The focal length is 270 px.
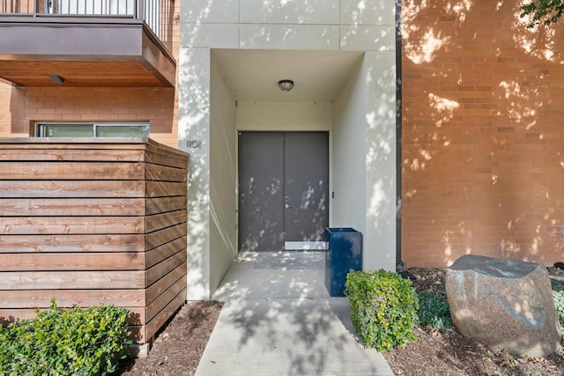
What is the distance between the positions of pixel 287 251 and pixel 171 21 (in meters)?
4.57

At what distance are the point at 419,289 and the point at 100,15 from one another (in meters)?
5.22

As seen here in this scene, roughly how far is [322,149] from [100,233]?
4421 mm

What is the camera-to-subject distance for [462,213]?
4.50 metres

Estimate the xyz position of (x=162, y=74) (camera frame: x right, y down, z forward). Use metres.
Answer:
(-1.58, -1.50, 3.58)

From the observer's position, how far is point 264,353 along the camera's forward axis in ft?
8.15

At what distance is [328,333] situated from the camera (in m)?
2.79

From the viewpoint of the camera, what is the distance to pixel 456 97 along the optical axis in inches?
175

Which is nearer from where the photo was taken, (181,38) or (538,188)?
(181,38)

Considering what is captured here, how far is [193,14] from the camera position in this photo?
3.57 metres

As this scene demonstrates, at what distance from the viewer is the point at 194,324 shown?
2961 millimetres

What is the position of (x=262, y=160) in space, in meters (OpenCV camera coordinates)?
(-0.43, -0.59, 5.82)

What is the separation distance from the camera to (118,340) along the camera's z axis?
2232mm

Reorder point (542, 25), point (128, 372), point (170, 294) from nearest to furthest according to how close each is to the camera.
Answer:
point (128, 372)
point (170, 294)
point (542, 25)

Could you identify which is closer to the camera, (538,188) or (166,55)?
(166,55)

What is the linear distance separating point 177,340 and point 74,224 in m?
1.47

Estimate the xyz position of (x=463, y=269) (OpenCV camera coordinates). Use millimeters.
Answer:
(1748, 791, 2611)

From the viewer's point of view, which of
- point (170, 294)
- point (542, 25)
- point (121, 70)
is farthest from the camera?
point (542, 25)

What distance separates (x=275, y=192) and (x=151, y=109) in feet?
9.29

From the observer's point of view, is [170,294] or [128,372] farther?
[170,294]

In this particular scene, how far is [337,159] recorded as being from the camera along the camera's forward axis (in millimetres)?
5246

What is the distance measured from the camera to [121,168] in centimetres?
247

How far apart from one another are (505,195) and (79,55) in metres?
6.41
